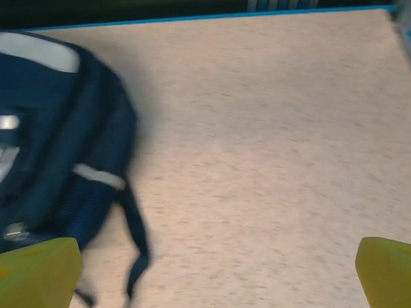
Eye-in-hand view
### What's the remaining forward stroke to the bag @ column 49, row 139, in millimetres?
~185 millimetres.

### Relative to my gripper, is the bag @ column 49, row 139 on the left or the right?
Left.

